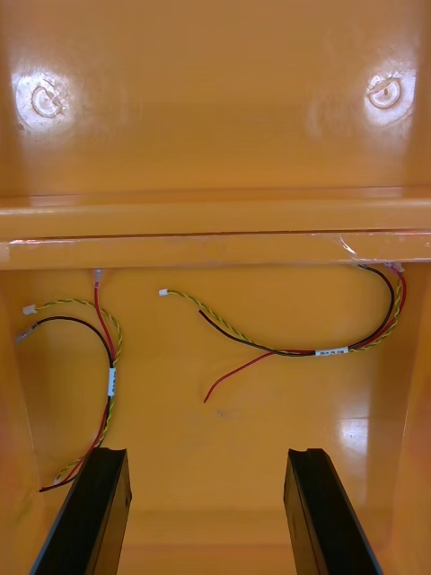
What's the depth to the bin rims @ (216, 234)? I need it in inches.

6.9

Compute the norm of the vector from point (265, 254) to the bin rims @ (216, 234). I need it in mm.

26

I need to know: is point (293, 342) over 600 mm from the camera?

No.

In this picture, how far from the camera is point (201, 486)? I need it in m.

0.297

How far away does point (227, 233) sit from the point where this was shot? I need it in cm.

17.5

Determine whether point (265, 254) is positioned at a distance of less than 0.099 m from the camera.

No.

